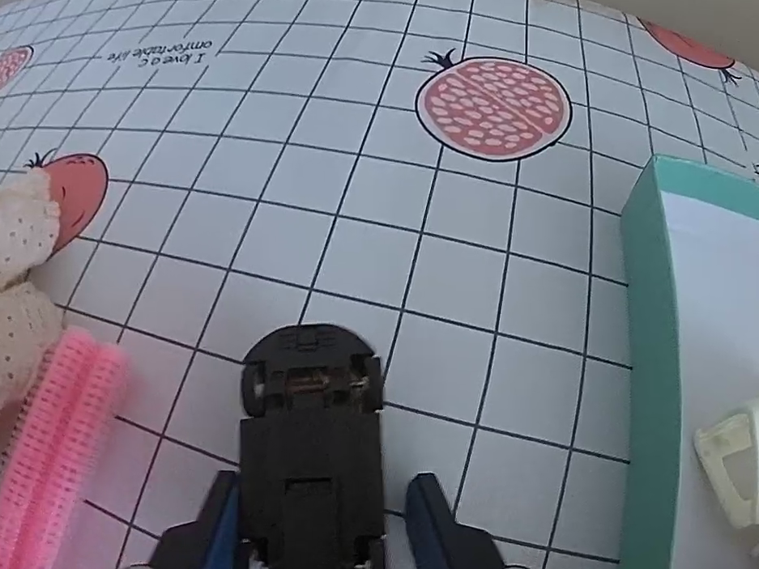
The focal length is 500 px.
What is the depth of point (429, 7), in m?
0.205
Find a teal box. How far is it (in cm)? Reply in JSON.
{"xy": [649, 367], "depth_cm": 11.9}
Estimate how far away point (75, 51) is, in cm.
23.7
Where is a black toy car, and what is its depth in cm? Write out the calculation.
Location: (313, 480)
Endpoints: (237, 479), (383, 479)
Apparent size = 383 - 237 = 146 px
True size ~ 3.4 cm
Depth = focal length * true size / apparent size = 500 * 3.4 / 146 = 11.6 cm
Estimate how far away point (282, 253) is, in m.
0.161
